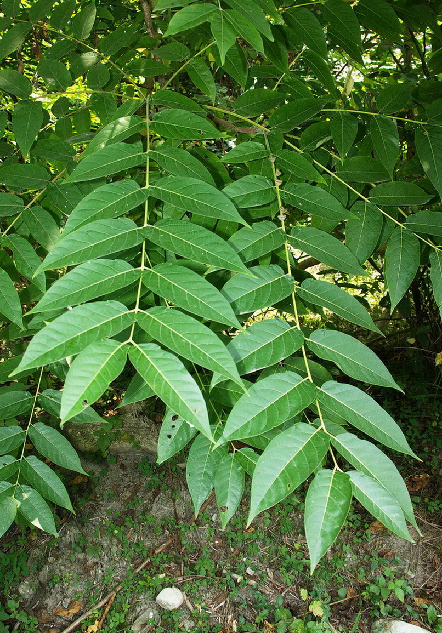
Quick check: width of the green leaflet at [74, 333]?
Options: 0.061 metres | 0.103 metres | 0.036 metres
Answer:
0.036 metres
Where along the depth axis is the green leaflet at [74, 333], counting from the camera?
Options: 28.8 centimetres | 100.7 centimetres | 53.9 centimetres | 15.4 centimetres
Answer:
53.9 centimetres
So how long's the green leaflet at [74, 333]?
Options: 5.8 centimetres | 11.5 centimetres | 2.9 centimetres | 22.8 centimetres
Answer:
11.5 centimetres
